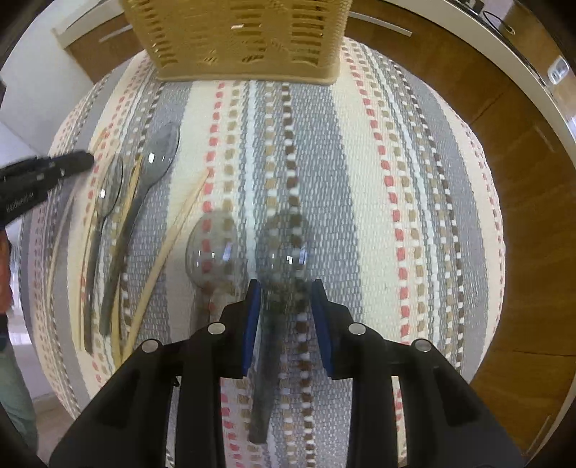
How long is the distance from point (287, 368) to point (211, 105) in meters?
0.203

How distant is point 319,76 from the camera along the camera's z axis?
15.2 cm

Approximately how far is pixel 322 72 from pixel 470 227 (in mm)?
179

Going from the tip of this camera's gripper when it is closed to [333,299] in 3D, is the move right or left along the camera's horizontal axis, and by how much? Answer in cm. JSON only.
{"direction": "right", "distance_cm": 2.7}

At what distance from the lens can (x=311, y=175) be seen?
0.464 ft

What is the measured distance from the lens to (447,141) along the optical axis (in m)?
0.152

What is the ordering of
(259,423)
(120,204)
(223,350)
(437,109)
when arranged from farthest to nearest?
1. (437,109)
2. (120,204)
3. (259,423)
4. (223,350)

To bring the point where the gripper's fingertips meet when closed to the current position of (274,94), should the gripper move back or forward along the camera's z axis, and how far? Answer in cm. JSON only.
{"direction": "forward", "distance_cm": 2.7}

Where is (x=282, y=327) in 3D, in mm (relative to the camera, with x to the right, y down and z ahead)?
(-2, 55, 124)

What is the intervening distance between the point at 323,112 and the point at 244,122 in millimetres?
61

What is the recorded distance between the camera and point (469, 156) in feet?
0.493

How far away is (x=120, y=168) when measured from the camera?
14.3 cm

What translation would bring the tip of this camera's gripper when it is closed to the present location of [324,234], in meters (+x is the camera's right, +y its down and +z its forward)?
(0.022, -0.036, 0.005)

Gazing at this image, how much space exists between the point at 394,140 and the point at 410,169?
27 millimetres

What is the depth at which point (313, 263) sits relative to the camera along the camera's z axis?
0.430ft

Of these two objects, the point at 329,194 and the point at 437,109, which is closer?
the point at 329,194

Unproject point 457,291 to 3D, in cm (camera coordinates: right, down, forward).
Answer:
(13.0, 4.3, 12.7)

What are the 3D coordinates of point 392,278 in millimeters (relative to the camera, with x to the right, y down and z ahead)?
(68, 28, 130)

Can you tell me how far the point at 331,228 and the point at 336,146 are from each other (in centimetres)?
6.1

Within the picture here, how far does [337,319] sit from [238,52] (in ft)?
0.642

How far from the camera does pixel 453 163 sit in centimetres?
14.7

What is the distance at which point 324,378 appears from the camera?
0.385 ft

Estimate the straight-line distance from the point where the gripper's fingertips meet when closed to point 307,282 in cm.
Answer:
1.4

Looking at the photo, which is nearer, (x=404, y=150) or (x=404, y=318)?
(x=404, y=318)

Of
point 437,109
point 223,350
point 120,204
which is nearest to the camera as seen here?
point 223,350

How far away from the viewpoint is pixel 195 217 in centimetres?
13.6

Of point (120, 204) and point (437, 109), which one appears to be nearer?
point (120, 204)
